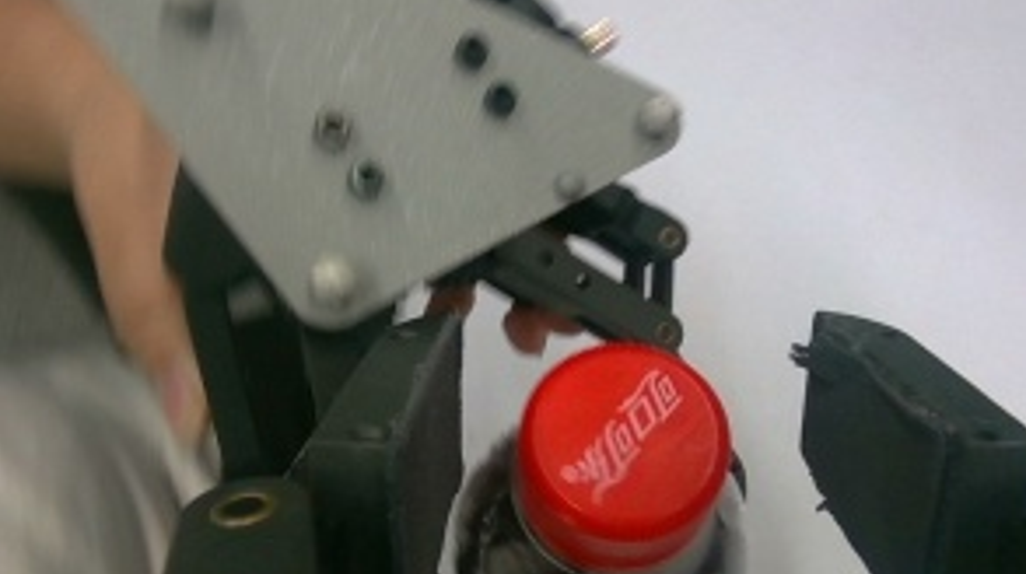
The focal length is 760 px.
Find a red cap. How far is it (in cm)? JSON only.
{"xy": [621, 442], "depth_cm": 11.0}
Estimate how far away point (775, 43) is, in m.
0.426
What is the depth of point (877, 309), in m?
0.346
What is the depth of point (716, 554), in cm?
14.1
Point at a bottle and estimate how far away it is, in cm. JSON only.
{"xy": [600, 540], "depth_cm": 10.7}
